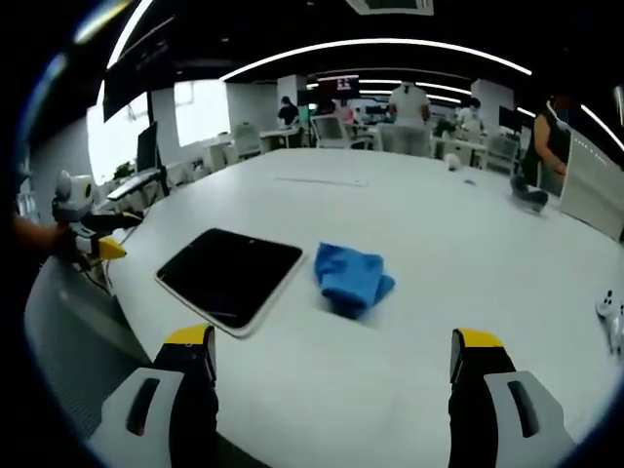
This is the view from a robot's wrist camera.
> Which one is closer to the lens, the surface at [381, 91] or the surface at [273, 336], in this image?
The surface at [273, 336].
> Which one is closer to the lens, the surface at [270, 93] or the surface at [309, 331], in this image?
The surface at [309, 331].
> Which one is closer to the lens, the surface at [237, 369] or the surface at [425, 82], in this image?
The surface at [237, 369].
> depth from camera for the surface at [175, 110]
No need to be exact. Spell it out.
Three hundred thirty-four centimetres.
